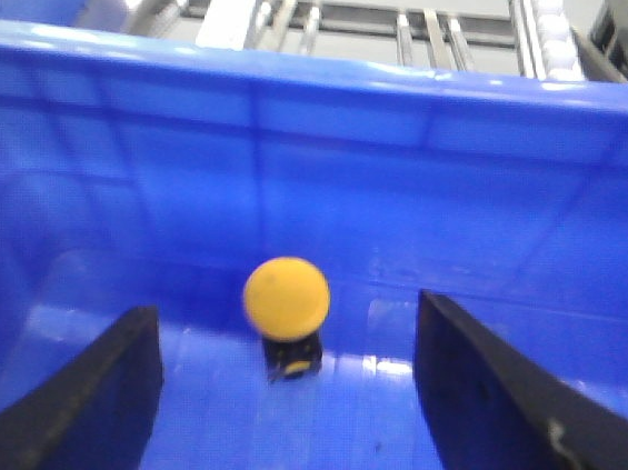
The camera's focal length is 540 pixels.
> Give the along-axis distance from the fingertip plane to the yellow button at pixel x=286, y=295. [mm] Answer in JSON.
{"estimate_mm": 104}
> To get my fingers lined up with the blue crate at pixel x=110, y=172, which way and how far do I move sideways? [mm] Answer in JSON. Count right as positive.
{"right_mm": -81}
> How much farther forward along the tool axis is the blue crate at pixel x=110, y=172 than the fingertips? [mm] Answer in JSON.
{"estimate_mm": 149}
